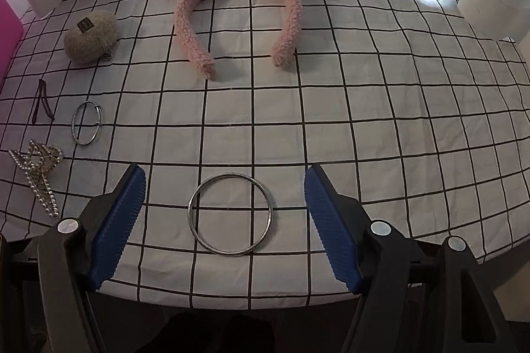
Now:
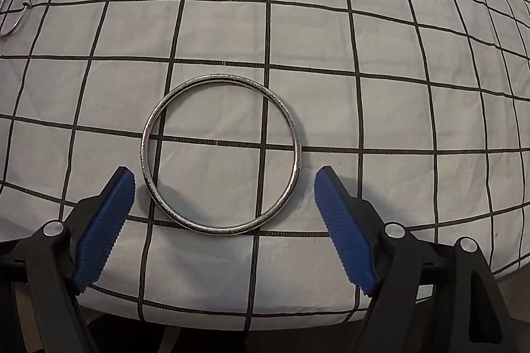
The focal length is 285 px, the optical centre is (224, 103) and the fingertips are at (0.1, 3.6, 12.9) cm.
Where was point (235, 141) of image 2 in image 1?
[237, 207]
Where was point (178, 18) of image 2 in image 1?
[201, 139]
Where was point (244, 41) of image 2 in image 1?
[239, 151]
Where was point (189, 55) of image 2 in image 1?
[210, 162]
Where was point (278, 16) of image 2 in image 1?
[259, 134]
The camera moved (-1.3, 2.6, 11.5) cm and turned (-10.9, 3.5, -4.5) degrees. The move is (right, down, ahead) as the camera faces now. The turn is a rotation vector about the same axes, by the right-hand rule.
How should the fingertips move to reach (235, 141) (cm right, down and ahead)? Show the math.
Same point in image 1: (237, 207)
Lens distortion: small
With the camera's turn undone = (237, 207) rotated by (10.9, -3.5, 4.5) degrees = (214, 149)
Disparity in x = 214 − 235 = -21 px
Pixels from centre = 214 − 224 = -10 px
Depth = (focal length × move right − pixels from centre × move ahead) ÷ disparity = (285 × (-1.3) − (-10) × 11.5) ÷ (-21) = (-370.5 − (-115)) ÷ (-21) = -255.5 ÷ (-21) = 12.2 cm
Right of the camera = (x − centre x) × depth ÷ focal length = (235 − 224) × 12.2 ÷ 285 = 0.5 cm
Down from the camera = (y − centre y) × depth ÷ focal length = (141 − 103) × 12.2 ÷ 285 = 1.6 cm
From the fingertips = (right, down, depth) − fingertips = (0.5, 1.6, 12.2) − (0.1, 3.6, 12.9) = (0.4, -2.0, -0.7) cm
Between the fingers? no
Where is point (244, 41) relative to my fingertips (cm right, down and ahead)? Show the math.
Same point in image 1: (239, 151)
Lens distortion: small
With the camera's turn undone = (239, 151) rotated by (10.9, -3.5, 4.5) degrees = (220, 97)
Disparity in y = 97 − 41 = 56 px
Pixels from centre = 97 − 103 = -6 px
Depth = (focal length × move down − pixels from centre × move ahead) ÷ disparity = (285 × 2.6 − (-6) × 11.5) ÷ 56 = (741 − (-69)) ÷ 56 = 810 ÷ 56 = 14.5 cm
Right of the camera = (x − centre x) × depth ÷ focal length = (244 − 224) × 14.5 ÷ 285 = 1.0 cm
Down from the camera = (y − centre y) × depth ÷ focal length = (41 − 103) × 14.5 ÷ 285 = -3.2 cm
From the fingertips = (right, down, depth) − fingertips = (1.0, -3.2, 14.5) − (0.1, 3.6, 12.9) = (0.9, -6.8, 1.6) cm
Between the fingers? no
